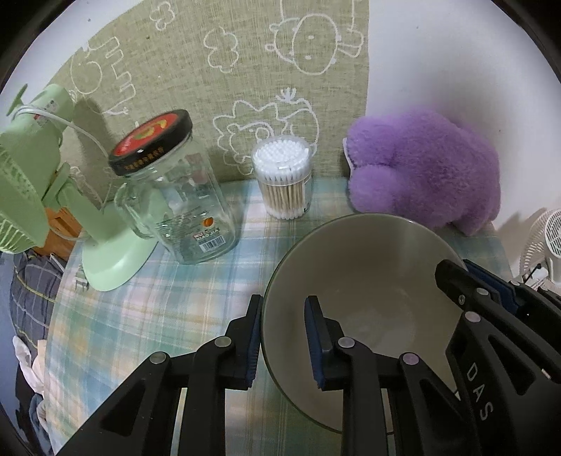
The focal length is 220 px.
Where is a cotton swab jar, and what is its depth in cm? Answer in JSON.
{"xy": [281, 159], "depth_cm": 18.5}
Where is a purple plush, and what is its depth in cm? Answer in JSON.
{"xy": [417, 167], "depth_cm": 16.7}
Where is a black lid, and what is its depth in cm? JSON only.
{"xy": [158, 135], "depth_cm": 11.0}
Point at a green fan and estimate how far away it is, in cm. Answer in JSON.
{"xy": [115, 262], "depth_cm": 21.0}
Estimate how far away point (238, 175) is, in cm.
28.1
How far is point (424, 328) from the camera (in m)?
0.117
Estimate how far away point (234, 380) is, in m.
0.062
